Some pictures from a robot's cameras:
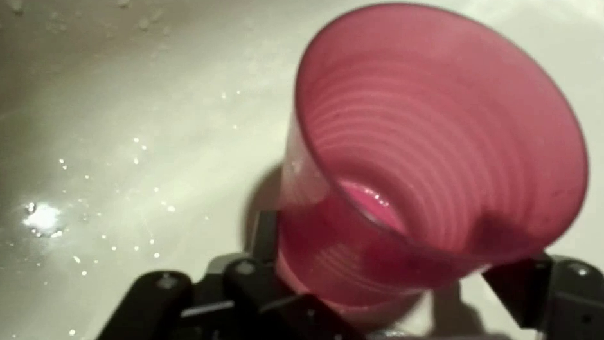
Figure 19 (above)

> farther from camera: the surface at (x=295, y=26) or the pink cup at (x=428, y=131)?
The surface at (x=295, y=26)
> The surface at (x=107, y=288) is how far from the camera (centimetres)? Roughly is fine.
16 cm
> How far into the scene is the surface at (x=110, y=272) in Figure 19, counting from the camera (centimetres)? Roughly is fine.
16 cm
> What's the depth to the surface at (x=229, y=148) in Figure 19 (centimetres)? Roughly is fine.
19 cm
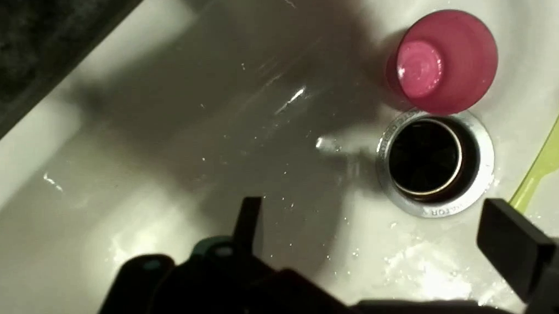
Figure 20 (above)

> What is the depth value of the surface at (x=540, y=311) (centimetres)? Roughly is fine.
8 cm
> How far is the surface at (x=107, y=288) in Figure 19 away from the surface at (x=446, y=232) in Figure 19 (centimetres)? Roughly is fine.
12 cm
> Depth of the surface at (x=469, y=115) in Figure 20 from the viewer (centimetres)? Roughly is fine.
38 cm
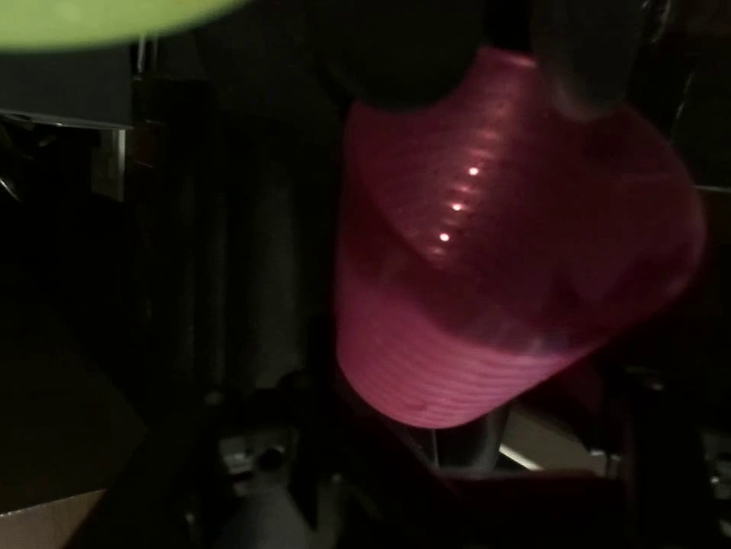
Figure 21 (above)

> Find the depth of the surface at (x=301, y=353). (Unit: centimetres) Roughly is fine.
28 cm
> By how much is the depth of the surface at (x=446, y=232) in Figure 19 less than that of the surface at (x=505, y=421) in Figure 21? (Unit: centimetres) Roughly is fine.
9 cm
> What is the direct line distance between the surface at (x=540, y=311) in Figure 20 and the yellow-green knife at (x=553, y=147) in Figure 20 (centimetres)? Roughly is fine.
35 cm
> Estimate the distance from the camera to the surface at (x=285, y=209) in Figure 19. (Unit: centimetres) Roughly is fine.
14 cm
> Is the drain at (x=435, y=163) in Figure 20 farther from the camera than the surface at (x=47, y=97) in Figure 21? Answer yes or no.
Yes
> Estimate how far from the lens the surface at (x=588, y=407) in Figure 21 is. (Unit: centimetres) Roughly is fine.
14 cm
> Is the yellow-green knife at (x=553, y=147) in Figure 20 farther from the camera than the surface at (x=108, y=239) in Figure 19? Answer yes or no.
Yes
